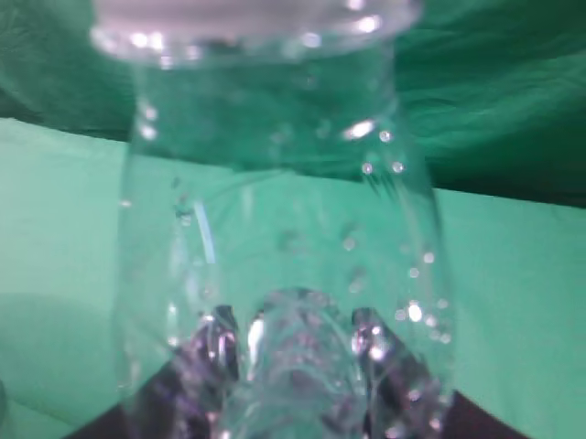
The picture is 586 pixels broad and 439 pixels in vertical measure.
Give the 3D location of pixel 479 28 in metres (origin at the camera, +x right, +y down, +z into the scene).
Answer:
(0.172, -0.163, 0.423)

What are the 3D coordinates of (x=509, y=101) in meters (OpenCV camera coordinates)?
(0.216, -0.102, 0.456)

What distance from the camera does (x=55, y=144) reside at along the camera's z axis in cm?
67.6

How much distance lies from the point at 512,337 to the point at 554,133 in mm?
219

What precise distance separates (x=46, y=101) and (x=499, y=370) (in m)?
0.71

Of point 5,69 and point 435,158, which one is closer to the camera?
point 435,158

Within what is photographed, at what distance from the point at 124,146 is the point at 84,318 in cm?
30.5

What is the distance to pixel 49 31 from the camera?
0.61 meters

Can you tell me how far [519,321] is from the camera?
37.4 cm

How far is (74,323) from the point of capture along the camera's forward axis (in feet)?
1.38

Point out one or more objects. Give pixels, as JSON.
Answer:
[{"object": "water bottle", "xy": [274, 209]}]

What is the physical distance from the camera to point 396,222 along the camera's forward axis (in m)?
0.47

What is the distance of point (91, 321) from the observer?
0.42 meters

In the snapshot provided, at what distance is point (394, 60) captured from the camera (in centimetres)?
47.4

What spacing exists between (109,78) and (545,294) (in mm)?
585

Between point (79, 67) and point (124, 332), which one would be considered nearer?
point (124, 332)

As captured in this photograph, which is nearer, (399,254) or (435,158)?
(399,254)

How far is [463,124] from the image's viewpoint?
0.49 m
